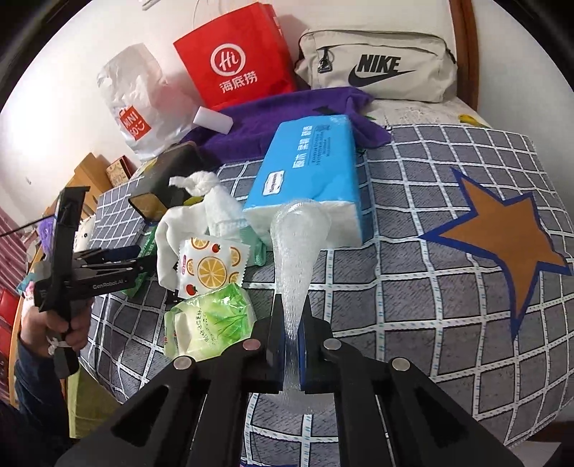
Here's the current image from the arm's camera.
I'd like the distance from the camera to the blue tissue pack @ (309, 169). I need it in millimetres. approx. 170 millimetres
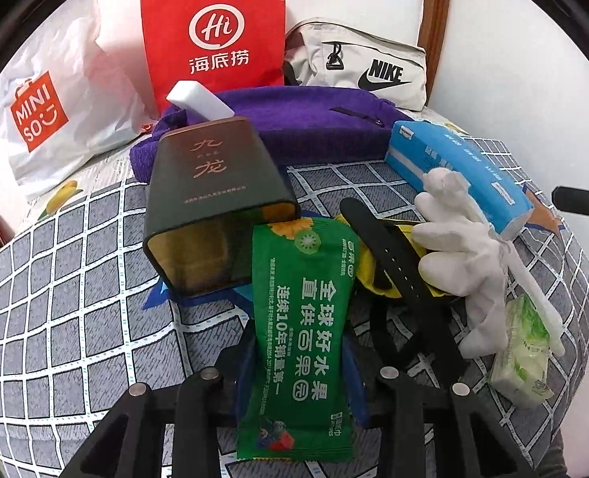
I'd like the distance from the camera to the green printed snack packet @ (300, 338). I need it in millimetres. approx. 98 millimetres
